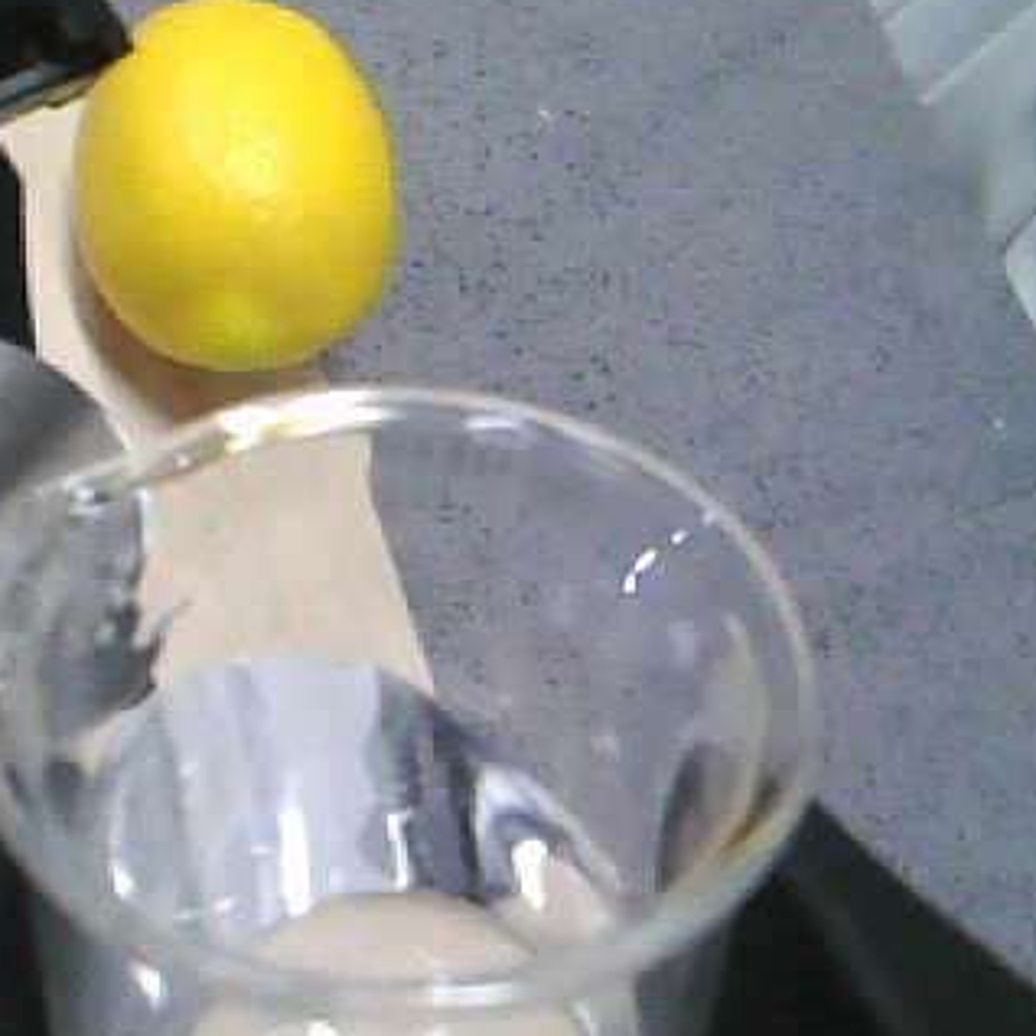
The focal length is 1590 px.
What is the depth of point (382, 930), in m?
0.121
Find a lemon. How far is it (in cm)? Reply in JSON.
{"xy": [236, 184], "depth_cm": 29.4}
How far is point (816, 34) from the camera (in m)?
0.577
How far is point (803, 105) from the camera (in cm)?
55.5
